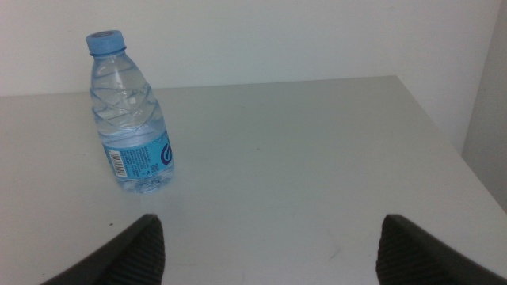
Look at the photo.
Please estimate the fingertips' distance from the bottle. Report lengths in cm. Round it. 26
